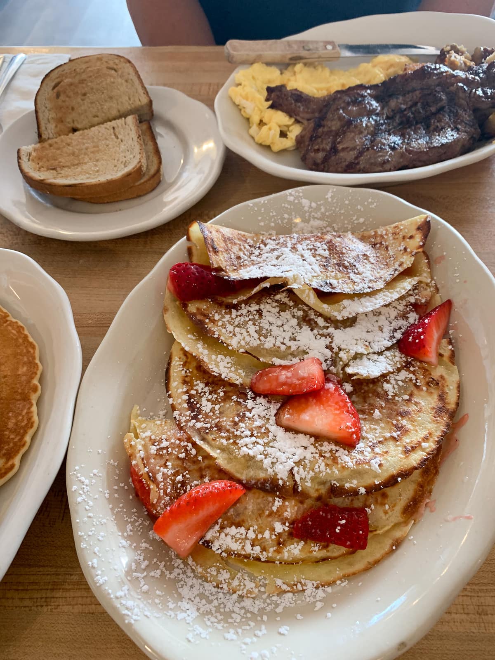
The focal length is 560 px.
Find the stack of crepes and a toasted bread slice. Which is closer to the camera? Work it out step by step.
Stack of crepes: pixel (243, 424), depth ≈ 30.9 cm
Toasted bread slice: pixel (87, 161), depth ≈ 46.3 cm
Compare the depths: 30.9 < 46.3
Closer to the camera: stack of crepes
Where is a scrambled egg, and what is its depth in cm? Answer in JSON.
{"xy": [302, 81], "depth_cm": 48.3}
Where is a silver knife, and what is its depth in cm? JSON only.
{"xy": [312, 51], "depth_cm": 48.6}
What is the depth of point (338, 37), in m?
0.51
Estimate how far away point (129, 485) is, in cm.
31.4
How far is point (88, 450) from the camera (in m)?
0.31
